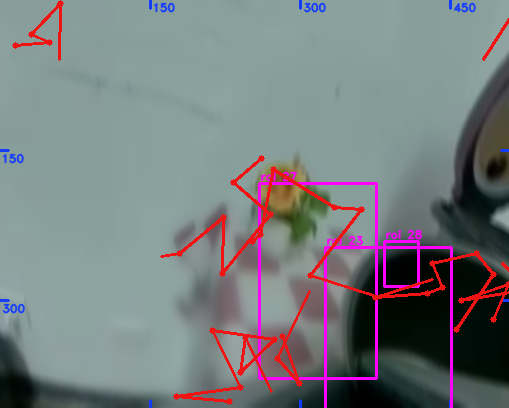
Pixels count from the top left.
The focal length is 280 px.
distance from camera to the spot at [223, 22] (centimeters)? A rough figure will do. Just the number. 40
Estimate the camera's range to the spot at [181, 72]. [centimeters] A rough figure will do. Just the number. 43
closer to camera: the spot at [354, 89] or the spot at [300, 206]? spot at [300, 206]
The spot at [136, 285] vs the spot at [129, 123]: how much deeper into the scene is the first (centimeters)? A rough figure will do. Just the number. 13
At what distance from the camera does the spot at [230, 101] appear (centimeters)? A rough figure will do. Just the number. 45
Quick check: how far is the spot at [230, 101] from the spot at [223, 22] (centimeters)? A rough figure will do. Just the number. 12
